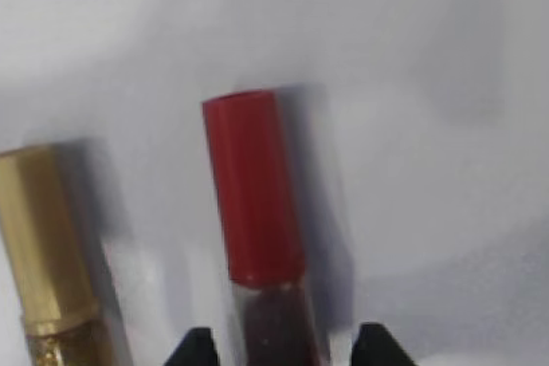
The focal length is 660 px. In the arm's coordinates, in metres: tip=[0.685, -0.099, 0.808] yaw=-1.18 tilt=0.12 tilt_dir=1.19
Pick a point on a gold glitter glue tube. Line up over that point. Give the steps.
Gold glitter glue tube: pixel (70, 346)
Where the gripper would land: (280, 345)
Gap right in the picture: about -0.037 m
Gap up in the picture: about 0.001 m
Picture right, in the arm's axes = (cos(yaw), sin(yaw)) = (cos(-1.18), sin(-1.18)) = (0.381, -0.925)
Picture up, in the arm's axes = (-sin(yaw), cos(yaw)) = (0.925, 0.381)
Move = gap right * picture right + gap up * picture up = -0.037 * (0.381, -0.925) + 0.001 * (0.925, 0.381) = (-0.013, 0.035) m
New position = tip + move = (0.685, -0.099) + (-0.013, 0.035) = (0.672, -0.064) m
Distance to move = sqrt((-0.013)^2 + 0.035^2) = 0.037 m
Lined up to begin with (within 0.02 m)? 0.037 >= 0.02, so no
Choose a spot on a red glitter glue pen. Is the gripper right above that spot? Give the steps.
Red glitter glue pen: pixel (243, 125)
Where the gripper would land: (280, 345)
Gap right in the picture: about -0.006 m
Gap up in the picture: about 0.041 m
Picture right, in the arm's axes = (cos(yaw), sin(yaw)) = (cos(-1.18), sin(-1.18)) = (0.381, -0.925)
Picture up, in the arm's axes = (-sin(yaw), cos(yaw)) = (0.925, 0.381)
Move = gap right * picture right + gap up * picture up = -0.006 * (0.381, -0.925) + 0.041 * (0.925, 0.381) = (0.036, 0.021) m
New position = tip + move = (0.685, -0.099) + (0.036, 0.021) = (0.721, -0.078) m
Distance to move = sqrt(0.036^2 + 0.021^2) = 0.042 m
Lined up (within 0.02 m)? 0.042 >= 0.02, so no
